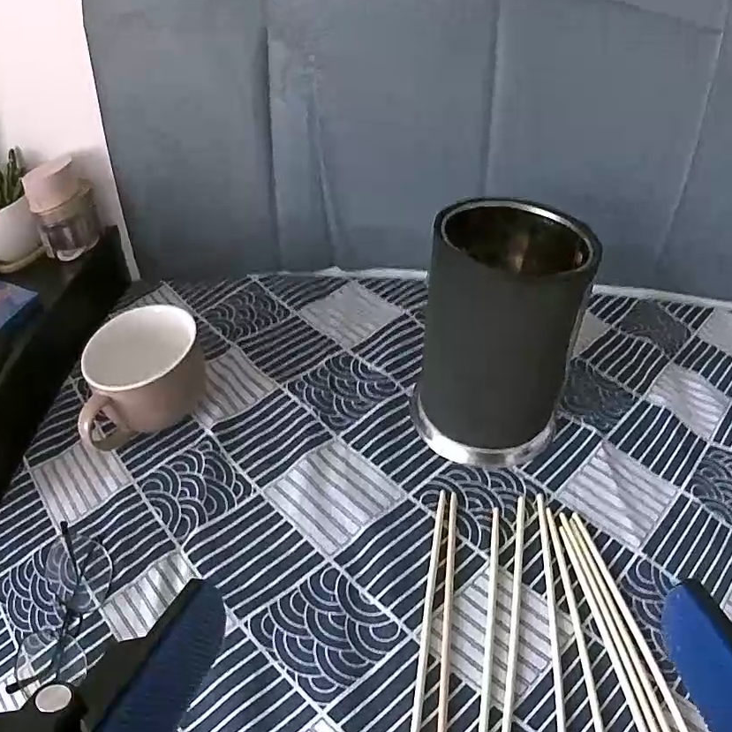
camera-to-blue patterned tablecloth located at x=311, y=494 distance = 379 mm
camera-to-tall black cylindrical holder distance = 329 mm
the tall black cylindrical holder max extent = 199 mm
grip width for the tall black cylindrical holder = 99 mm
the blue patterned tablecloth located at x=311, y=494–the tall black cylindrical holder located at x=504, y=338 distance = 173 mm
